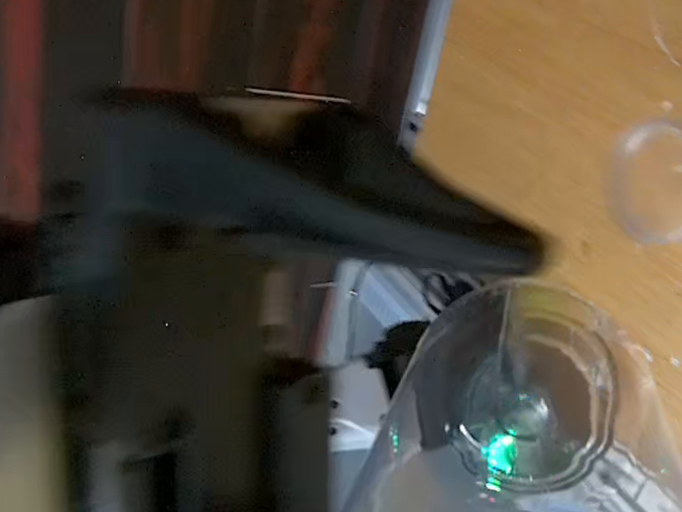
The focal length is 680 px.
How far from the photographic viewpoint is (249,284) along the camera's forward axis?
6.63 inches

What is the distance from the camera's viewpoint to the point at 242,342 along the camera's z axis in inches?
6.81

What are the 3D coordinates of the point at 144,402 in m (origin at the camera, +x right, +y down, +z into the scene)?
(-0.039, 0.030, 0.157)

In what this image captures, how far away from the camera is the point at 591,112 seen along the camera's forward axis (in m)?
0.519

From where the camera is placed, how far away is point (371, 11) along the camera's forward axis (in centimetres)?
73.5

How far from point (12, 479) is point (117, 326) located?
0.108 ft

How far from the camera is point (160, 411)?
0.524 ft

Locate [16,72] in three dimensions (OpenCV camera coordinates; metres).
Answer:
(-0.252, -0.138, 0.636)

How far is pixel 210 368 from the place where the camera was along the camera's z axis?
0.547ft

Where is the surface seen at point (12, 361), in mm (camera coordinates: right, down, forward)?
(-61, 19, 149)

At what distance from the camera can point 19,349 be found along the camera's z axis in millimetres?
151

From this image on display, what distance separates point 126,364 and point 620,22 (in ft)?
1.527

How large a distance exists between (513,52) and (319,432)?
0.487 meters

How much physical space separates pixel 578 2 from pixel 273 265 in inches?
17.76

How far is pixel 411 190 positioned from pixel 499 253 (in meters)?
0.022

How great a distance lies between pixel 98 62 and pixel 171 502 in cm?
55.2

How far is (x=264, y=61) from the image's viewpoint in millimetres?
714

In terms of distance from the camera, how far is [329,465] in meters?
0.192
